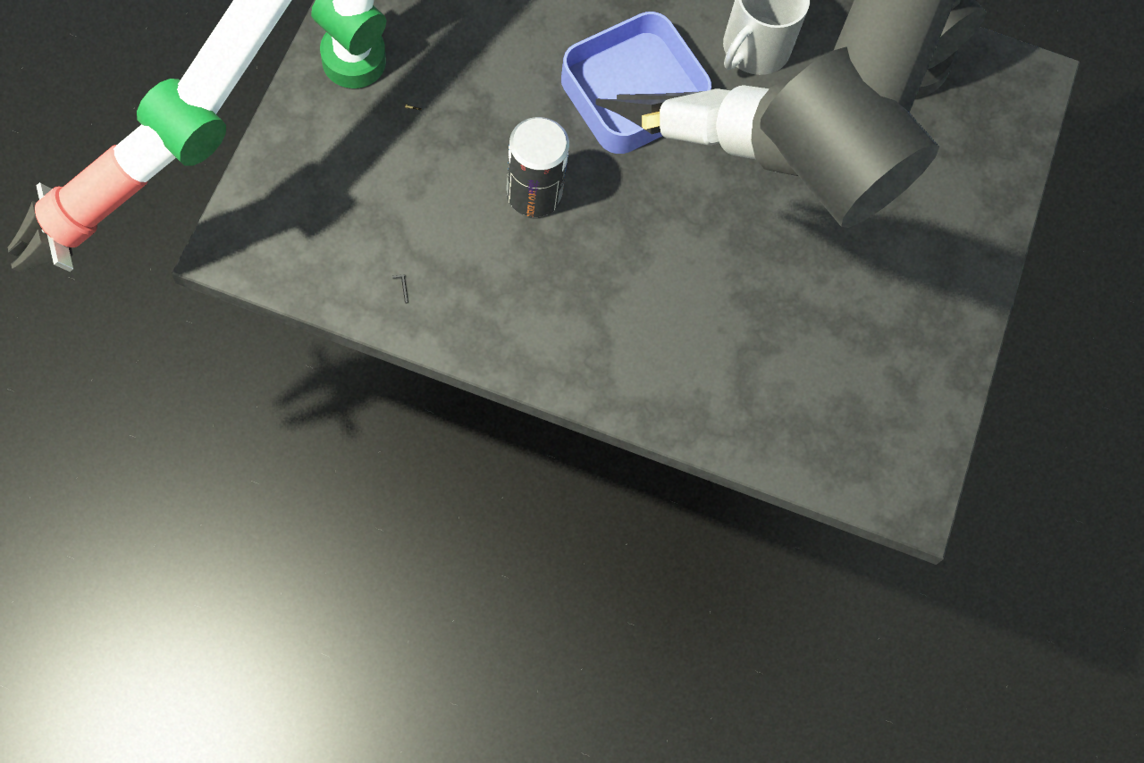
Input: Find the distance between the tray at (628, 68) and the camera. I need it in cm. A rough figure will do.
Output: 177cm
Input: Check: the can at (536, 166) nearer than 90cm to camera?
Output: no
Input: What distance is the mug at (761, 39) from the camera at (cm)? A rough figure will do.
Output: 171cm
